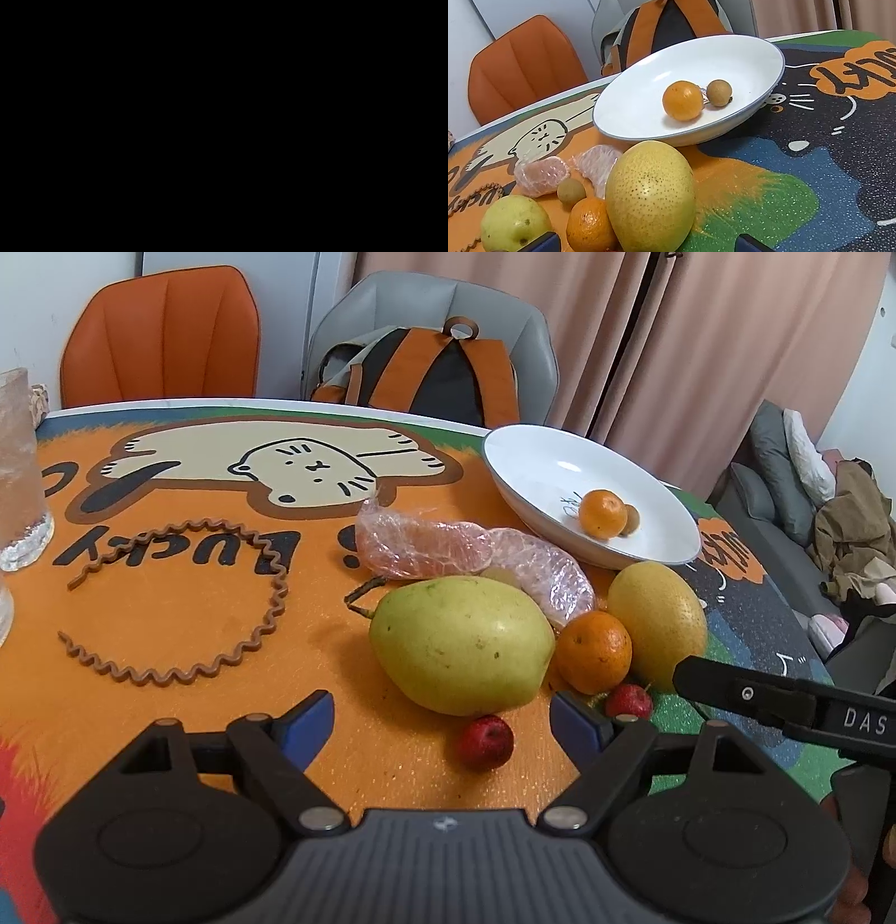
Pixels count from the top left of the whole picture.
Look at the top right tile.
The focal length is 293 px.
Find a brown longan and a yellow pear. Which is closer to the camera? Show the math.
Brown longan: pixel (718, 92), depth ≈ 26.9 cm
Yellow pear: pixel (652, 198), depth ≈ 16.5 cm
Compare the depths: 16.5 < 26.9
Closer: yellow pear
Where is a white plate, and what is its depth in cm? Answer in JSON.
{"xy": [638, 106], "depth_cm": 33.2}
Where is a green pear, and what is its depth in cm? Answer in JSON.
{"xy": [514, 221], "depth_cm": 19.8}
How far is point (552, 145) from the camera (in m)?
0.38
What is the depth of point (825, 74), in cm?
26.2
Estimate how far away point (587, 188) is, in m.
0.28
